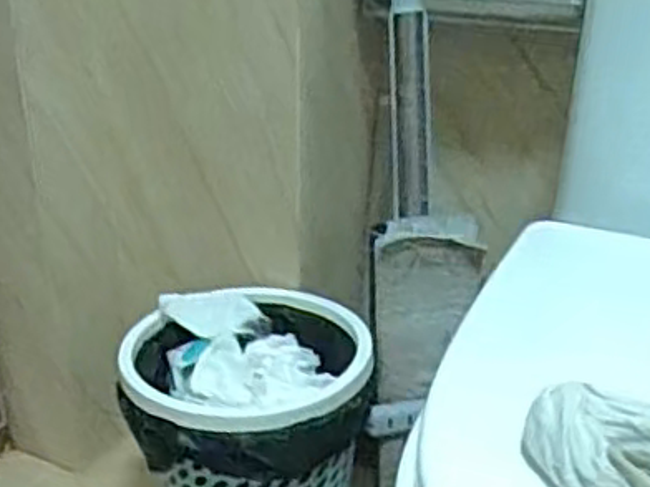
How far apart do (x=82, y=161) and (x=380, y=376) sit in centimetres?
42.7

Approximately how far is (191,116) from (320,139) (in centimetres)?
15.5

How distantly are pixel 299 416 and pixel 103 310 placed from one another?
36.4 centimetres

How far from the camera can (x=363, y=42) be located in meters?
1.099

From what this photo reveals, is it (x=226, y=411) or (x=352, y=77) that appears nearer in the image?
(x=226, y=411)

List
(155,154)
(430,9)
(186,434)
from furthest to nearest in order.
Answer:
1. (155,154)
2. (430,9)
3. (186,434)

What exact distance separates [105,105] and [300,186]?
0.815ft

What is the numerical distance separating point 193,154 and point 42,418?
0.390 m

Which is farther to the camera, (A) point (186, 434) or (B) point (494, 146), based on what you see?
(B) point (494, 146)

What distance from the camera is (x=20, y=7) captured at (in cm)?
104.6

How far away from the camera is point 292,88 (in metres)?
1.052

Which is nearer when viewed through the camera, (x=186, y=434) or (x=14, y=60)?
(x=186, y=434)

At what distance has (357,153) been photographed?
1124mm

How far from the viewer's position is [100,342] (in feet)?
3.977

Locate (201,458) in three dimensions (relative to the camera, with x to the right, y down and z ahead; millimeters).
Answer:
(-122, 211, 948)

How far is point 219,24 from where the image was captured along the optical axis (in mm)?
1066

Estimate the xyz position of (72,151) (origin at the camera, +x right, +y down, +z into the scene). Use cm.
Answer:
(-29.3, -10.6, 113.4)

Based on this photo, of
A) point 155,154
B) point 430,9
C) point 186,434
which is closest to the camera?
point 186,434

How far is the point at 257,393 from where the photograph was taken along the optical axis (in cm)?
101.6

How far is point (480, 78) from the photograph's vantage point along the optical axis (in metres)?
1.170

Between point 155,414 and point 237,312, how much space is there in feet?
0.634

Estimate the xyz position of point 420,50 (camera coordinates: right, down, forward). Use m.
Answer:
(0.091, -0.187, 1.005)

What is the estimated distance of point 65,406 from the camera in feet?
4.000
